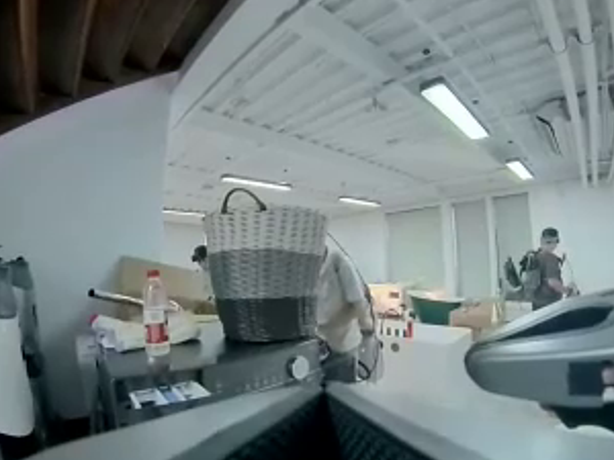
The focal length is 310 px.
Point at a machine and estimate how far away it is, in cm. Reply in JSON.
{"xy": [213, 371], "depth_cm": 67.3}
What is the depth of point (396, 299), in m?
5.12
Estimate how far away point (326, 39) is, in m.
1.67
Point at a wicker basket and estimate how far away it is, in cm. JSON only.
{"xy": [262, 281], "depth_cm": 89.8}
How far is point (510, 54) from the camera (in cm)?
186.3
